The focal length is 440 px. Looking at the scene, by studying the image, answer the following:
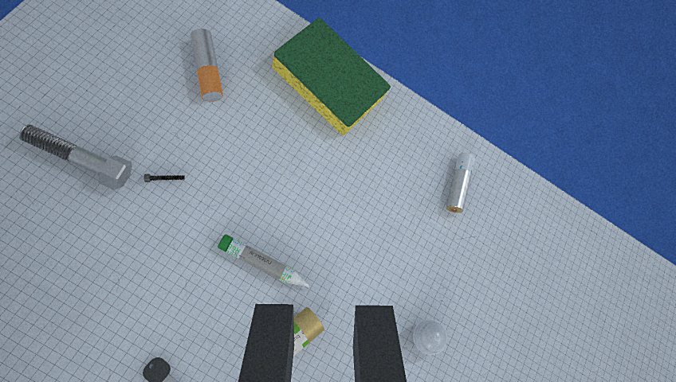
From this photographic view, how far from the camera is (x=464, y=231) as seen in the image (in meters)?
0.47

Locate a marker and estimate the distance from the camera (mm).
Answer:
(260, 261), 396 mm

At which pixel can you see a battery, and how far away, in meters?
(305, 329), 0.378 meters

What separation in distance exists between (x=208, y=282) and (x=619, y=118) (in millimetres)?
1614

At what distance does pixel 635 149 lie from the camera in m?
1.51

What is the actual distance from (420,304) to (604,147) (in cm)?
134.4

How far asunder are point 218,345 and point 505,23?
150.8cm

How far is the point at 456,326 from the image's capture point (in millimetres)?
440

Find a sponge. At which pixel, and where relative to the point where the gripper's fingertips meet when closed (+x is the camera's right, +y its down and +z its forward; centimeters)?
(330, 76), offset (-0.4, -15.8, 31.7)

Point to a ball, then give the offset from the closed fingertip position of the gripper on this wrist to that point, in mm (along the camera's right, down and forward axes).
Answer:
[430,337], offset (88, 93, 266)

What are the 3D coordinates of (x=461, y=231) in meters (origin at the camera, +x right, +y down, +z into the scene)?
(0.133, 0.044, 0.471)

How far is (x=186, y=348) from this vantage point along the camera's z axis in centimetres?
37.4

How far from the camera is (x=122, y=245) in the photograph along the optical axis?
15.12 inches

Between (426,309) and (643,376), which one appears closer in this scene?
(426,309)

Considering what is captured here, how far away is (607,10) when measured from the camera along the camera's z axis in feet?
5.47

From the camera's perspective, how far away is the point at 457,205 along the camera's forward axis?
45.7 centimetres

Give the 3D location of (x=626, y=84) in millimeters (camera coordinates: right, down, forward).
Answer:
(1042, -384, 1585)

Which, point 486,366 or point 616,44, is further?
point 616,44

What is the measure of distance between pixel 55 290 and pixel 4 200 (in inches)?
3.51

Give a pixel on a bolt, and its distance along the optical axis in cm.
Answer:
(163,177), 40.3 cm

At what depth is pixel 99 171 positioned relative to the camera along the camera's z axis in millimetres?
379

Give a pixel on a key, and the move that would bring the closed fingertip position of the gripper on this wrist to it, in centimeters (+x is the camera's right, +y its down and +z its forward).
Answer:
(158,371), offset (-14.4, 10.9, 22.8)

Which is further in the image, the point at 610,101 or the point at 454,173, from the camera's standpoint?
the point at 610,101
